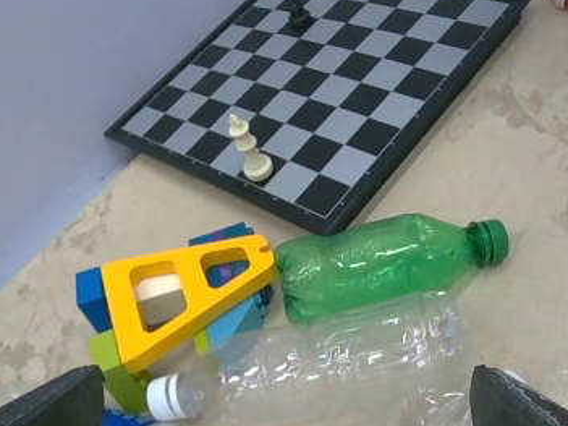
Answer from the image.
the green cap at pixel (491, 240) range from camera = 17 inches
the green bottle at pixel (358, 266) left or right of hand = Right
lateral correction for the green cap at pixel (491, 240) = Right
